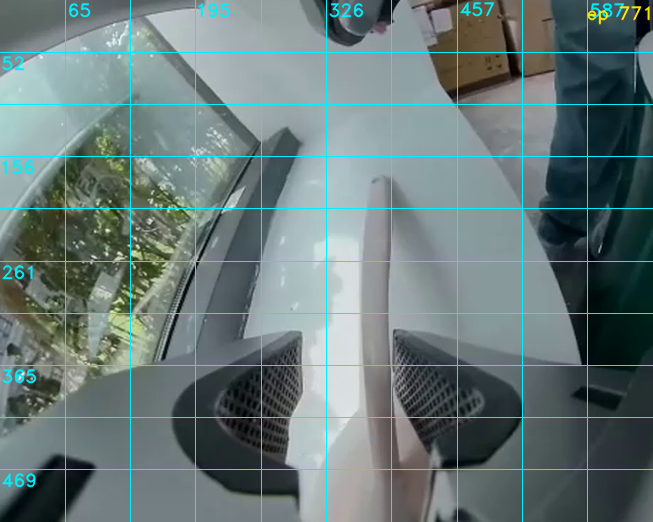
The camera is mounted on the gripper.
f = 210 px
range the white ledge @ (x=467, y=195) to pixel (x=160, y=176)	484 millimeters
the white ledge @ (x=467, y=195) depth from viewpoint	158 millimeters
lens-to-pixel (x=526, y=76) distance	609 millimeters
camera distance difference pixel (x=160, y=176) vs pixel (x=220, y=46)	96 millimeters
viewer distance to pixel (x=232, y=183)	358 millimeters
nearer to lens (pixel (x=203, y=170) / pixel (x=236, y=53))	pixel (x=236, y=53)
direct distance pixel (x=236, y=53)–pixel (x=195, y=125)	165 millimeters
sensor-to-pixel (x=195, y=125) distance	354 millimeters
